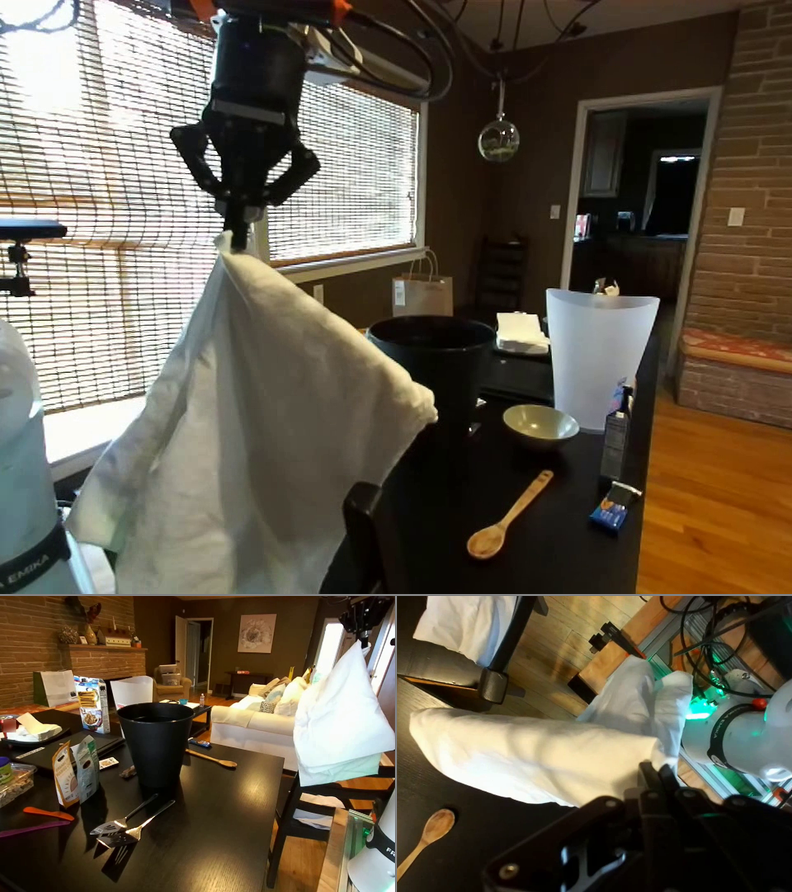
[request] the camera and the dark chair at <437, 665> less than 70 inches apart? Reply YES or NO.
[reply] YES
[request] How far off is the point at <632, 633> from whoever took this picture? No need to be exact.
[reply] 26 inches
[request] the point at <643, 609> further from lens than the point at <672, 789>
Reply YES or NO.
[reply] YES
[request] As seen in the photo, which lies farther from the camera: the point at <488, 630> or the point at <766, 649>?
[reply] the point at <488, 630>
